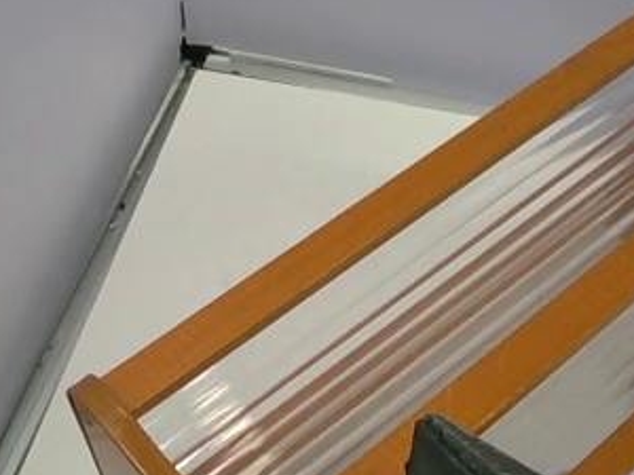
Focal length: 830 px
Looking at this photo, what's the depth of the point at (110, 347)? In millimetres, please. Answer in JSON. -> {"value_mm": 638}
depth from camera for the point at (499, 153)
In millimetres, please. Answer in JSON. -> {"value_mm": 392}
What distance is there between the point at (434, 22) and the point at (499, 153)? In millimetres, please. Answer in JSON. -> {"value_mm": 436}
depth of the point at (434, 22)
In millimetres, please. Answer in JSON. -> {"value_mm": 799}
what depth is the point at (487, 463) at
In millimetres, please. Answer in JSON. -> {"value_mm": 114}
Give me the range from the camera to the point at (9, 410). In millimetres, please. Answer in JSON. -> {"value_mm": 630}
